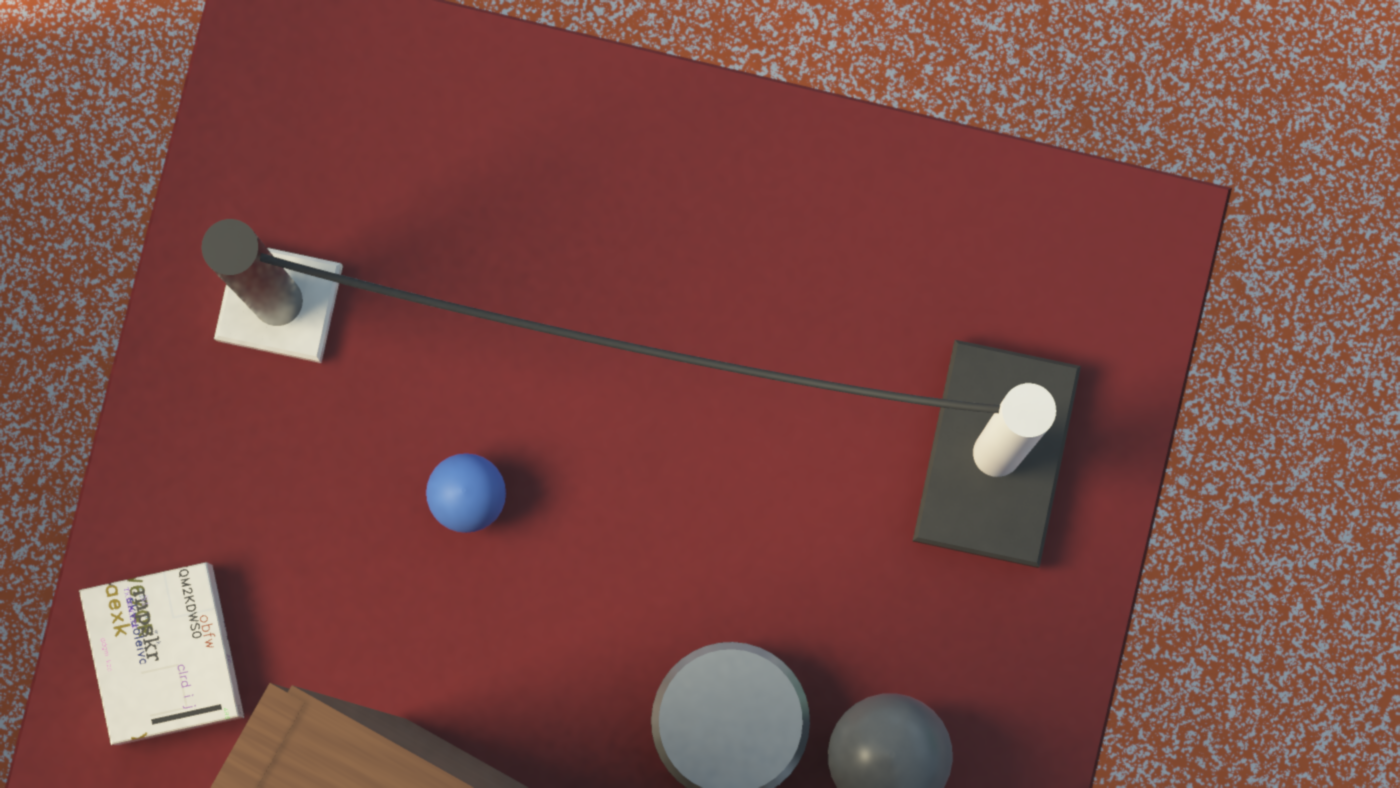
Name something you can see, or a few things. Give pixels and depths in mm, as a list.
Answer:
- box [161,653]: 2431 mm

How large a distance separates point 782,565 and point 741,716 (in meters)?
0.093

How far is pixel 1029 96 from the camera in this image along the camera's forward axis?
332.2cm

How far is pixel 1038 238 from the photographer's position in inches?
97.50

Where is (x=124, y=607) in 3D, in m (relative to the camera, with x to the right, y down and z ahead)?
(-0.310, 0.115, 2.433)

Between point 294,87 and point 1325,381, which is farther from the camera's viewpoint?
point 1325,381

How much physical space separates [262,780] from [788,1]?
5.245 ft

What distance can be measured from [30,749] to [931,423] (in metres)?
0.522

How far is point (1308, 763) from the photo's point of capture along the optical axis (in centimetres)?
327.5

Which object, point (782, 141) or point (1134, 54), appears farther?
point (1134, 54)

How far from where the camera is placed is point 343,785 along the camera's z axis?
1813mm

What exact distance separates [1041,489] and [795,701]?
0.583 feet

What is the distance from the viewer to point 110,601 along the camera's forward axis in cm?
243.3

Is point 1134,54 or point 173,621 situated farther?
point 1134,54

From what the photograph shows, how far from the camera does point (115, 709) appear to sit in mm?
2428

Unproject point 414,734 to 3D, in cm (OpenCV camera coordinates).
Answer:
(-13.8, 16.4, 217.9)

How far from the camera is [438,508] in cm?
243.0

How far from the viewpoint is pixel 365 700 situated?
245.6cm
